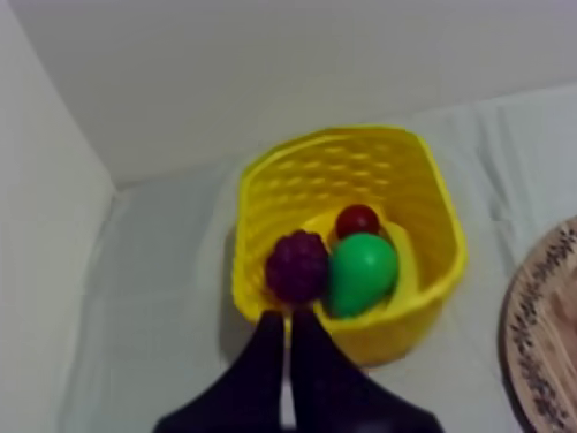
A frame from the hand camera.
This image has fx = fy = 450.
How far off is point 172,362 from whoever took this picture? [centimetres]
I'd say 44.5 centimetres.
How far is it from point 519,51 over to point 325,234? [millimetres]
They're about 386 millimetres apart.
